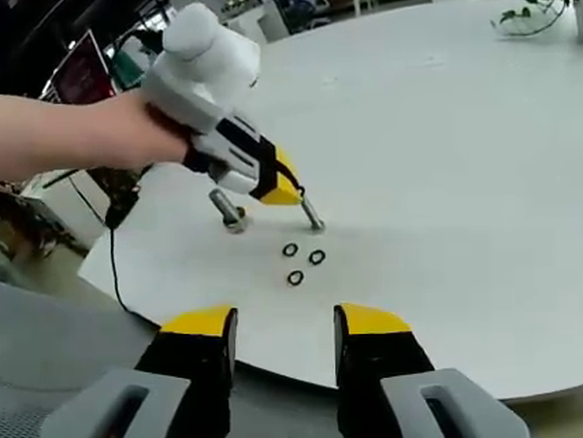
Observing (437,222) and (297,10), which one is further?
(297,10)

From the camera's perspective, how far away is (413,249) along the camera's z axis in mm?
277

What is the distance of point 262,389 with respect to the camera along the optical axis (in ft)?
0.802

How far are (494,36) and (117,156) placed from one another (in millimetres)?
794

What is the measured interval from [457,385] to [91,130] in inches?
9.55

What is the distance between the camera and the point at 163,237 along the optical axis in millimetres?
474

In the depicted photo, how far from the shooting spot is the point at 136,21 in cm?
379.4

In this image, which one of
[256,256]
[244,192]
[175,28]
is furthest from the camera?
[256,256]

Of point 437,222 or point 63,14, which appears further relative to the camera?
point 63,14

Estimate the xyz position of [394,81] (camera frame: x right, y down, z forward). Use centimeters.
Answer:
(21.0, -26.5, 50.1)

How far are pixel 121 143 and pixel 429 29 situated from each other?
82.6 cm

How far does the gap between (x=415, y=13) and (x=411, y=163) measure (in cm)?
80.8

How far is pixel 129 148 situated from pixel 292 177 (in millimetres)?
169

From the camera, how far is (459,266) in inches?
9.53

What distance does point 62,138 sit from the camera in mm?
154

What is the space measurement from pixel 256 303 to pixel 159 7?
5824mm

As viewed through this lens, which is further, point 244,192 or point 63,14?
point 63,14

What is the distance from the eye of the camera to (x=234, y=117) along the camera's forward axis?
10.22 inches

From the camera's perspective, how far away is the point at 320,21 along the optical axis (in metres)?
3.741

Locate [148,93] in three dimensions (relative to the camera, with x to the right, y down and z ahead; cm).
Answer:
(-10.1, -8.7, 17.3)

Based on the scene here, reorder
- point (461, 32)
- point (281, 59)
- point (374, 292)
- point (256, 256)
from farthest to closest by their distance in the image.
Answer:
point (281, 59) → point (461, 32) → point (256, 256) → point (374, 292)

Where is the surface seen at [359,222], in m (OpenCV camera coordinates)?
(0.079, 0.005, 0.330)

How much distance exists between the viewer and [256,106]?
2.257 feet
